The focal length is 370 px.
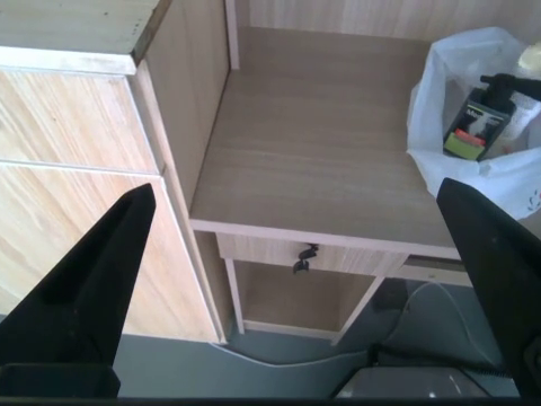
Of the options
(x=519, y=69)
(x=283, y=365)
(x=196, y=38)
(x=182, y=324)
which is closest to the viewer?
(x=196, y=38)

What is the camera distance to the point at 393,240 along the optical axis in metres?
0.49

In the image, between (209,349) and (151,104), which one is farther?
(209,349)

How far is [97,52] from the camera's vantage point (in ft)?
0.93

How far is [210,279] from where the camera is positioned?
680 millimetres

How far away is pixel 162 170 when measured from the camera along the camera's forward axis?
1.335 ft

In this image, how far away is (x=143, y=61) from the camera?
30.8 centimetres

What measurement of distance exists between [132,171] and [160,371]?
0.81 m

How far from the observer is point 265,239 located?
0.55 m

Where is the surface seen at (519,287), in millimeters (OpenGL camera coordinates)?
(60, -20, -91)

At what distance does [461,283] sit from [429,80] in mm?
322

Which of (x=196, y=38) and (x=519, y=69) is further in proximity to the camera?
(x=519, y=69)

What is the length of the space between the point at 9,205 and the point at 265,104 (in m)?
0.41

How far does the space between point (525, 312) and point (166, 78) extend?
349 millimetres

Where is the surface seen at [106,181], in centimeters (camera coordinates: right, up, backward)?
(-18.6, 2.4, -41.9)

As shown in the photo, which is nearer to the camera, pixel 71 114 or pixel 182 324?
pixel 71 114

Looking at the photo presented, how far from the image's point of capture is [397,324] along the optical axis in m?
1.12

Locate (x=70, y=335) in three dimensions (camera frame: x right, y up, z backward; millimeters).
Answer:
(-42, -28, -77)

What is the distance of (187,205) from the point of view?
48.8 cm

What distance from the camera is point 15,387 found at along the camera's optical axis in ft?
0.20

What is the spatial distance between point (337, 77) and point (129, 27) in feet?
1.50

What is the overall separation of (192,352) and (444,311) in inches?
30.15

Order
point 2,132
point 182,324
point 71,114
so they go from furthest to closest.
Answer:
point 182,324
point 2,132
point 71,114
